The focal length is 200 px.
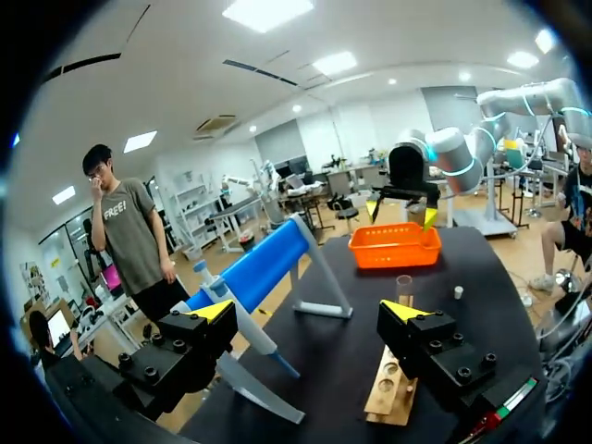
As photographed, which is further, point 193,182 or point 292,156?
point 292,156

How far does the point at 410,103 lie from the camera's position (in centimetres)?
370.8

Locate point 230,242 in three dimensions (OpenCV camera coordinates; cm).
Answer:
(-157.8, 24.9, 396.1)

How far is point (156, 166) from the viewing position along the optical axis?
346.8 centimetres

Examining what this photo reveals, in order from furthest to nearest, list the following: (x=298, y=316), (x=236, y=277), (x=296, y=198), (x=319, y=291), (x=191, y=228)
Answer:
(x=191, y=228) > (x=296, y=198) > (x=319, y=291) > (x=298, y=316) > (x=236, y=277)

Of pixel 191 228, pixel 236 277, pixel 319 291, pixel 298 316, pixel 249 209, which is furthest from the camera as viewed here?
pixel 249 209

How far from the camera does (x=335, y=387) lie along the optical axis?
0.913ft

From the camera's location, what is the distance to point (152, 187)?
429.6cm

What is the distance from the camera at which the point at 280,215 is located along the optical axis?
307.0cm

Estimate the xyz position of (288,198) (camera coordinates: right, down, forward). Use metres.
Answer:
(-0.219, -0.420, 2.500)

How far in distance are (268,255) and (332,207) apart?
209.6 cm

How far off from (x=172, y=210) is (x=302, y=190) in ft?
11.706

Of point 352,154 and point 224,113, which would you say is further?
point 352,154

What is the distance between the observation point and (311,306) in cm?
50.0

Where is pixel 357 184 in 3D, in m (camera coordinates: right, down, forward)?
(1.078, -0.960, 3.880)

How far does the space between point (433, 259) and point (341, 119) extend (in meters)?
5.066

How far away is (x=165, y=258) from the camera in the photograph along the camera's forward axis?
35.06 inches

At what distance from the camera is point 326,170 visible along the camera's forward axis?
4.590m

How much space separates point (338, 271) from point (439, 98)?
555.6cm

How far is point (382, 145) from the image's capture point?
448.3 centimetres

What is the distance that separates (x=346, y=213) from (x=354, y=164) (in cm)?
290.4

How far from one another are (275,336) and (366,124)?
205.12 inches

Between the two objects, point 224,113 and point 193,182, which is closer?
point 224,113
